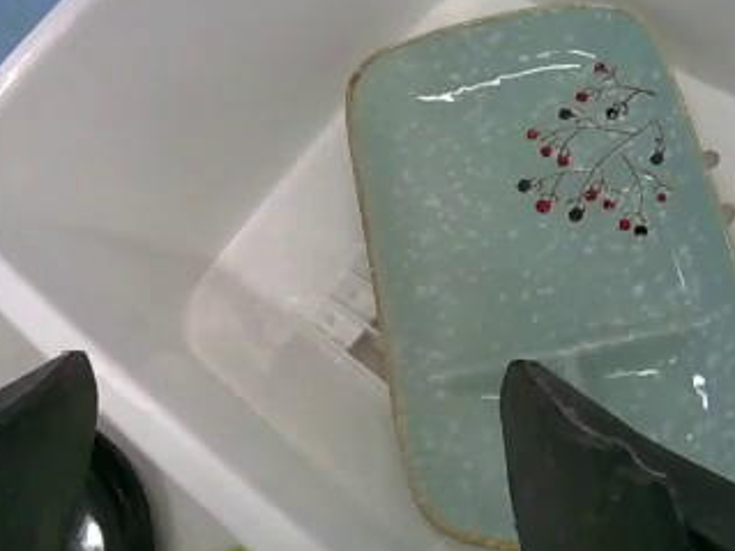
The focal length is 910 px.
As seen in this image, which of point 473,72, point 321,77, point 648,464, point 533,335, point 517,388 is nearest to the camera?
point 648,464

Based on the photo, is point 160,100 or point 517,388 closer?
point 517,388

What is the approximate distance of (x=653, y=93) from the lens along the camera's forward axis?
14.37 inches

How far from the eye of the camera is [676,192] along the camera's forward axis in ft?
1.138

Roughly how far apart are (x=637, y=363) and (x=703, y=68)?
0.146m

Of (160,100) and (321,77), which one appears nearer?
(160,100)

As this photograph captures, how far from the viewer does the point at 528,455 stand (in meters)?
0.131

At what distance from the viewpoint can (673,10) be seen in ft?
1.250

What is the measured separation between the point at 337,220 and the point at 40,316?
0.605 feet

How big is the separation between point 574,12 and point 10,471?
332 mm

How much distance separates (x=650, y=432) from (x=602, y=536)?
23.7 centimetres

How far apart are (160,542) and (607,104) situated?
26.6 cm

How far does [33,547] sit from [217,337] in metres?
0.298

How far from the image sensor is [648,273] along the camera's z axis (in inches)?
13.28

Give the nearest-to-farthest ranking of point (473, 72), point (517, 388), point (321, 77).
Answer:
point (517, 388)
point (473, 72)
point (321, 77)

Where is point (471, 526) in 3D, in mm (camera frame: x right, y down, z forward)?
(37, 91, 326)

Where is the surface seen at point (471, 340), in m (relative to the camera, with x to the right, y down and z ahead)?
(0.039, 0.025, 0.345)

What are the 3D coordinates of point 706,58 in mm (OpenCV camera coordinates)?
(144, -92, 390)

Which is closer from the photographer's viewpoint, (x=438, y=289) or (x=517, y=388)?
(x=517, y=388)

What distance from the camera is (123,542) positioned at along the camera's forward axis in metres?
0.380

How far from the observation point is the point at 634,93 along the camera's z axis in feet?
1.203

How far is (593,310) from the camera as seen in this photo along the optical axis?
33.8cm

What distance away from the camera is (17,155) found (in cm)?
31.2
